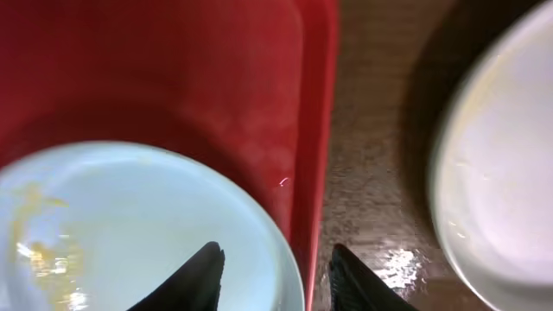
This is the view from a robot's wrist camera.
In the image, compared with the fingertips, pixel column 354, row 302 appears lower.
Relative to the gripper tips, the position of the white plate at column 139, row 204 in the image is higher.
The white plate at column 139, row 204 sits 10.5 centimeters from the gripper's fingertips.
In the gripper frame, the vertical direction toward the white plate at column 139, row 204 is down.
